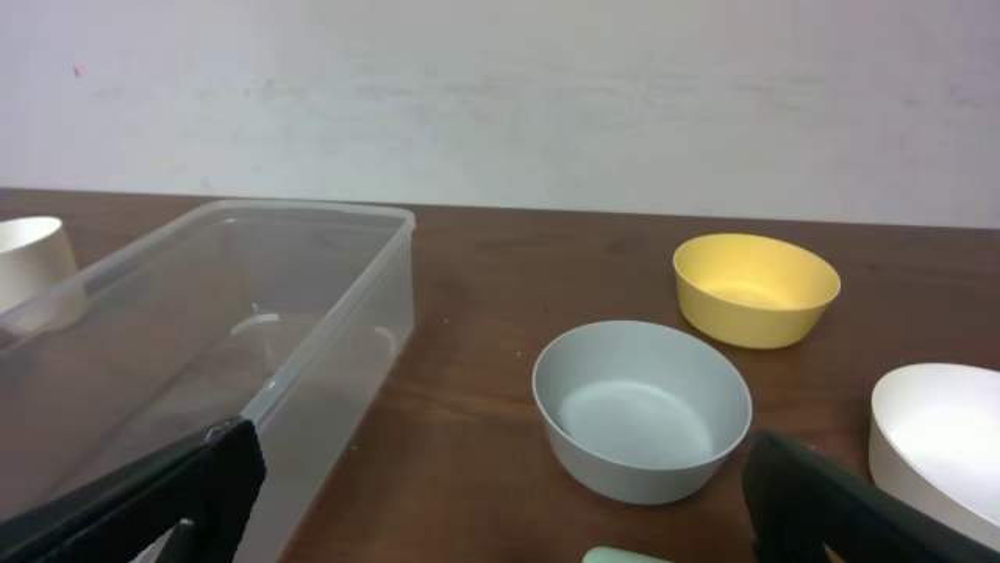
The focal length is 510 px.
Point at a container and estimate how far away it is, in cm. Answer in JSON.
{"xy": [641, 391], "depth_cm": 34.5}
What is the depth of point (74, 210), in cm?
66.2
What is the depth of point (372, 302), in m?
0.309
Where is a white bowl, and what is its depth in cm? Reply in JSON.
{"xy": [935, 399], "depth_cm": 28.9}
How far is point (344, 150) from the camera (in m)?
0.610
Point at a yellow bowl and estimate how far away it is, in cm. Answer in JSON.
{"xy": [758, 286], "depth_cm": 44.3}
